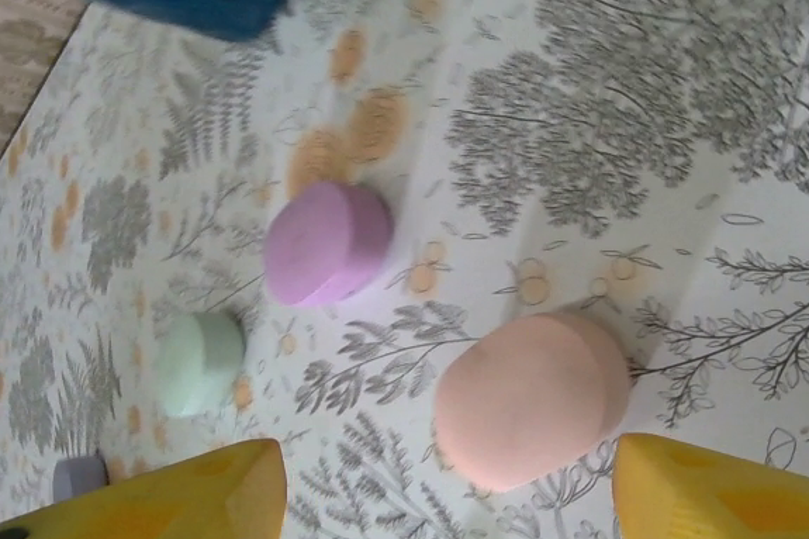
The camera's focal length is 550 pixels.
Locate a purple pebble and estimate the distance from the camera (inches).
x=327, y=245, 8.0 inches
